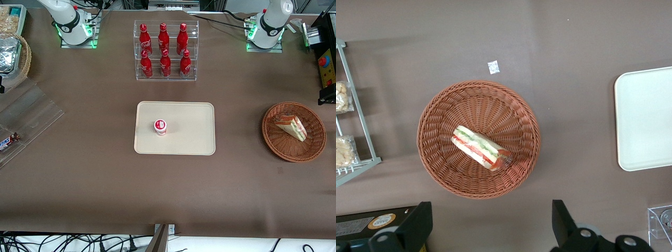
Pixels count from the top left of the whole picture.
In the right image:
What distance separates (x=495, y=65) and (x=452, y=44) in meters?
0.12

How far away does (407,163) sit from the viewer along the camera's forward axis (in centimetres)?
55.6

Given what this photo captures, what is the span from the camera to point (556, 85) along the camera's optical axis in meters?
0.52

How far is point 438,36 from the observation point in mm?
506

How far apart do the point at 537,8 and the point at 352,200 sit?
2.346 ft

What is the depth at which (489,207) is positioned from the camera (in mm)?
576

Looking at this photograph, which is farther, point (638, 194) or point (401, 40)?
point (638, 194)

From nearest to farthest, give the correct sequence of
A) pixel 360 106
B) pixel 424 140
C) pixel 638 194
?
pixel 424 140 < pixel 360 106 < pixel 638 194

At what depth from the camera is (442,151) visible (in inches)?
21.13

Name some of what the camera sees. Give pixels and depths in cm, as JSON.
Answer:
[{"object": "basket", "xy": [440, 157], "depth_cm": 53.4}]

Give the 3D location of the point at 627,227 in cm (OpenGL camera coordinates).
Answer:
(36.2, -29.6, -58.6)

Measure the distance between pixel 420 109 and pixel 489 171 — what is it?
0.800ft

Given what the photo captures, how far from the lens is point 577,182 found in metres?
0.56

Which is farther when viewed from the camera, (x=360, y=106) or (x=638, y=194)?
(x=638, y=194)

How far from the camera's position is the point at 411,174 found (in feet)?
1.84

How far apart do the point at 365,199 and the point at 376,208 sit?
3.9cm

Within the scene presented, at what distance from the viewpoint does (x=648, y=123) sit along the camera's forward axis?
21.03 inches

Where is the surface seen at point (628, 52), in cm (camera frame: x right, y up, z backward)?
(31.6, 18.6, -51.1)
